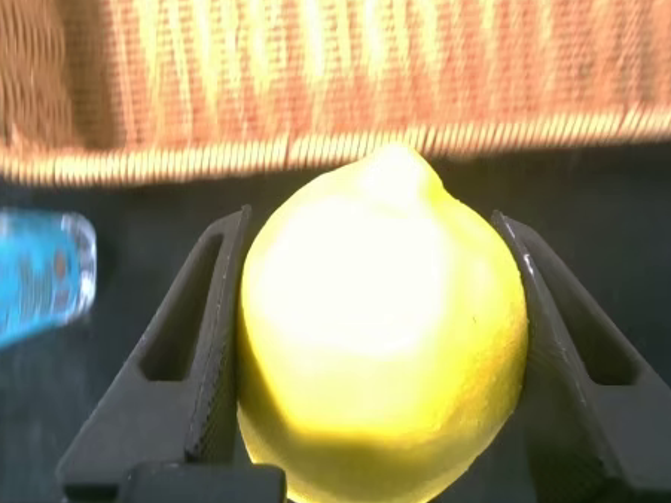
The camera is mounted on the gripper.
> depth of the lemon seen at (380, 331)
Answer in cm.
8.7 centimetres
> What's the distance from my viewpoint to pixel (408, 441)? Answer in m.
0.090 metres
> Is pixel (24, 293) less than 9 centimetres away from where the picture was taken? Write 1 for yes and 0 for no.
0
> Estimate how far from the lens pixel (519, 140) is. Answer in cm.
18.6 centimetres
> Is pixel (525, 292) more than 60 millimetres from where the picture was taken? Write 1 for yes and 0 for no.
1
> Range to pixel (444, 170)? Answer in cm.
25.4 centimetres
